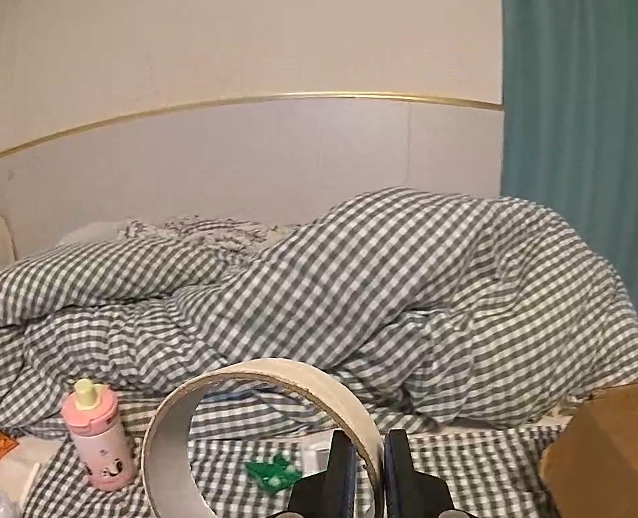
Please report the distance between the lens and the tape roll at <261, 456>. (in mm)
about 535 mm
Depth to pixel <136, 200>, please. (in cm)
about 139.4 cm
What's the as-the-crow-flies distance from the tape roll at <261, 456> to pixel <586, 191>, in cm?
about 151.6 cm
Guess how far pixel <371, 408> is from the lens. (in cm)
about 59.6 cm
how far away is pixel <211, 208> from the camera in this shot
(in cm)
about 139.7 cm
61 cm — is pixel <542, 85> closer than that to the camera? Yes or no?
no
